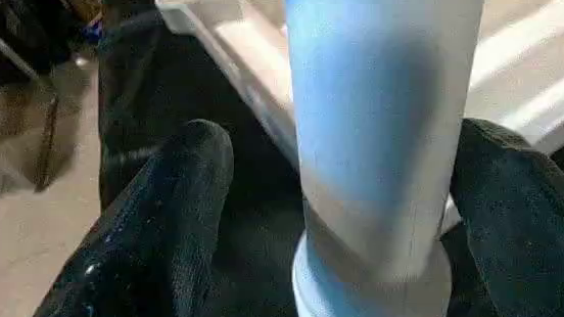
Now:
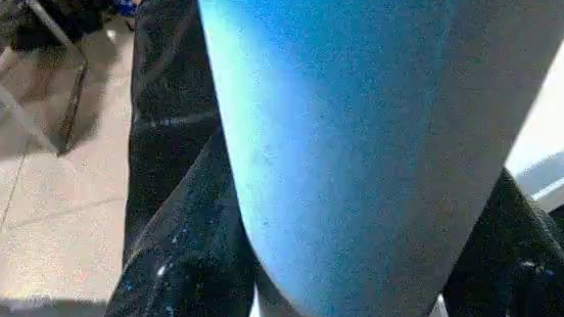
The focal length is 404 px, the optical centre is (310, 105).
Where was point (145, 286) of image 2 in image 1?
on the gripper
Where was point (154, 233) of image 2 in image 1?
on the gripper
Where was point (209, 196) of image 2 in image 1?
on the gripper
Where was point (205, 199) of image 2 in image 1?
on the gripper
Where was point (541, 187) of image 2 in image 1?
hidden
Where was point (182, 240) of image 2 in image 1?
on the gripper
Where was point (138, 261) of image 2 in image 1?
on the gripper
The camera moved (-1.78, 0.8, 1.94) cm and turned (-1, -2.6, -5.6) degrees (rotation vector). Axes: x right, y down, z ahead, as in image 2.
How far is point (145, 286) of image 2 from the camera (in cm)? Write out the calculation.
Same point in image 1: it moves with the camera, so can't triangulate
Estimated depth ≈ 5.7 cm
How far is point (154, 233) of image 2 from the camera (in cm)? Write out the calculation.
Same point in image 1: it moves with the camera, so can't triangulate
Estimated depth ≈ 6.4 cm
